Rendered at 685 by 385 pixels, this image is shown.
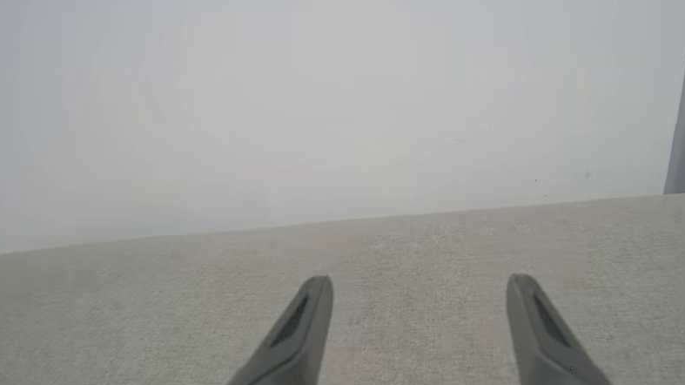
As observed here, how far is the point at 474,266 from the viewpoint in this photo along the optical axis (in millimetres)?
295

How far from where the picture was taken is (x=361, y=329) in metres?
0.267

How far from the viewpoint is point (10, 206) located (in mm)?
668

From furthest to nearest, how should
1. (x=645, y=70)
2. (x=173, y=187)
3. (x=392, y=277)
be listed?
1. (x=173, y=187)
2. (x=645, y=70)
3. (x=392, y=277)

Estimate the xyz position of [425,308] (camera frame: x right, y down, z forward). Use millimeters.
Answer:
(53, 75, 268)

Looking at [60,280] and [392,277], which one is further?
[60,280]

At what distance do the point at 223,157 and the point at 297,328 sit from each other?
19.97 inches

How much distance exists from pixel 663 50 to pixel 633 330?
0.354 m

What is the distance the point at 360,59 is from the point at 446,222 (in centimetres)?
22.4

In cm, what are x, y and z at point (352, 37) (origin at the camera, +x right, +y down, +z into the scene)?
(1.2, -16.8, 47.6)

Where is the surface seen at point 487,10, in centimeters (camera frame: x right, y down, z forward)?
(15.1, -19.0, 43.7)

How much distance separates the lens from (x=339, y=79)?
0.498 meters

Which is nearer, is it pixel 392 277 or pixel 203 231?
pixel 392 277

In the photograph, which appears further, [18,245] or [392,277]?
[18,245]

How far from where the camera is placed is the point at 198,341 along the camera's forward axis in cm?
29.8

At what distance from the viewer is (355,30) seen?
0.473 meters

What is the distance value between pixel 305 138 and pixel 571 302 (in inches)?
14.59

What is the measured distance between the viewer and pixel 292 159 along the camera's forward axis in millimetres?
552

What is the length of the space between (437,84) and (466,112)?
1.87 inches

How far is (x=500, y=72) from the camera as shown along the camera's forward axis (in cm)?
45.8

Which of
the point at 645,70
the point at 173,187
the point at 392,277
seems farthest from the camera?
the point at 173,187

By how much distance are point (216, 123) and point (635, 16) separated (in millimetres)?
485

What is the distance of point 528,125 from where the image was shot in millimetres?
476
